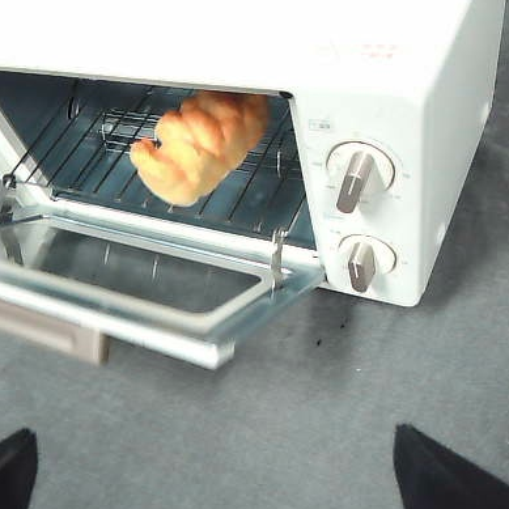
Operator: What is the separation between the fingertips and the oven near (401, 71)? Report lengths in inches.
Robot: About 8.8 inches.
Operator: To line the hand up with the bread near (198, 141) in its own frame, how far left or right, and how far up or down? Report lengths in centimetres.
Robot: Left by 1.1 centimetres, then up by 3.3 centimetres.
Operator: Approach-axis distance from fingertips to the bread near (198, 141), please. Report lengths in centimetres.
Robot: About 28.5 centimetres.
